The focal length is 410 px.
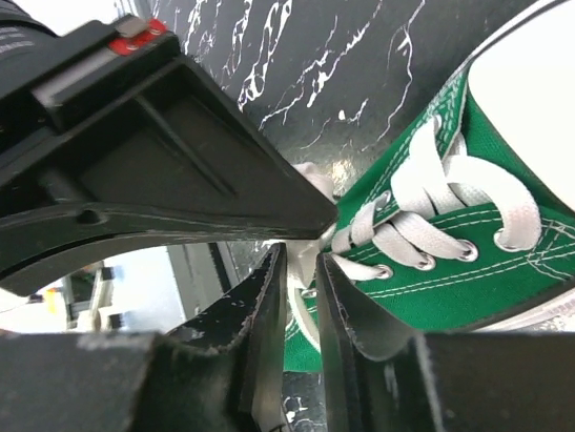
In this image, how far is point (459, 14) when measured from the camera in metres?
0.177

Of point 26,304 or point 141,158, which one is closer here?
point 141,158

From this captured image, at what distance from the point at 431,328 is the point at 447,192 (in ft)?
0.211

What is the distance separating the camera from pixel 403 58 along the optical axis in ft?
0.675

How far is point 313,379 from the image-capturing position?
29.9cm

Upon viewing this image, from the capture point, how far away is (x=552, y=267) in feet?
0.412

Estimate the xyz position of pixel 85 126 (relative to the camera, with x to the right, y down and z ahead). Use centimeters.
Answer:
(-6.4, -2.9, 13.2)

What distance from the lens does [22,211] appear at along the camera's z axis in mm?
133

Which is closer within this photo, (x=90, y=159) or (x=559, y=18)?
(x=559, y=18)

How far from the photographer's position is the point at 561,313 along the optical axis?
0.138 metres

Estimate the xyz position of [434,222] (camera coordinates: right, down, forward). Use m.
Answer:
(0.051, 0.002, 0.142)

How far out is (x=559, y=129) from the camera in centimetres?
11.1

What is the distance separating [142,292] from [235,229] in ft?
1.947

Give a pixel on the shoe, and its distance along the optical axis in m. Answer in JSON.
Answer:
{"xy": [488, 266], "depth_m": 0.139}

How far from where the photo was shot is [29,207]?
13.4 centimetres

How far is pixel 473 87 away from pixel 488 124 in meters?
0.014

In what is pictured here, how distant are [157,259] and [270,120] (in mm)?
354

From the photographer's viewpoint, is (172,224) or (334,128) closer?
(172,224)
